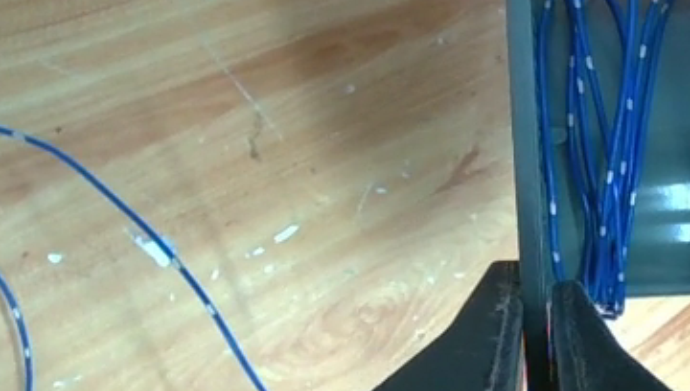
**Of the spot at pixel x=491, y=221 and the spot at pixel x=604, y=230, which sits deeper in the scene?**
spot at pixel x=491, y=221

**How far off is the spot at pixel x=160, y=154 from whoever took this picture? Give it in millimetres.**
271

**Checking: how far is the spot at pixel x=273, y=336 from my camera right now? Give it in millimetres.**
305

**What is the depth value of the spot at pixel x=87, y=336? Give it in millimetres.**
276

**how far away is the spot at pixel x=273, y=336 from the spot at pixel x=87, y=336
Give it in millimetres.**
60

